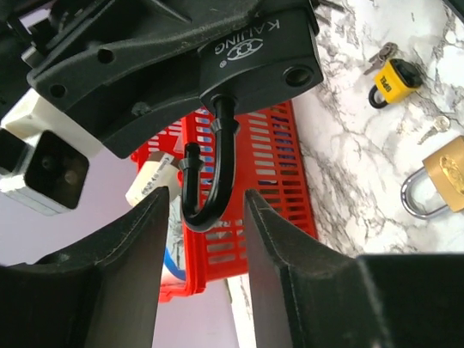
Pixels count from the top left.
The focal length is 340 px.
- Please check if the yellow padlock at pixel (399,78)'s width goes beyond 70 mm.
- nope
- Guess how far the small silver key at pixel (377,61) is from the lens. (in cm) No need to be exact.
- about 46 cm
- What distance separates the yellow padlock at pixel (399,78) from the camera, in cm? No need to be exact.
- about 40 cm
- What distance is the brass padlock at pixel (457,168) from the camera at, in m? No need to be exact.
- about 0.35 m
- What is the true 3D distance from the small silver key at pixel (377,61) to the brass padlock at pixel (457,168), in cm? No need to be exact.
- about 19 cm
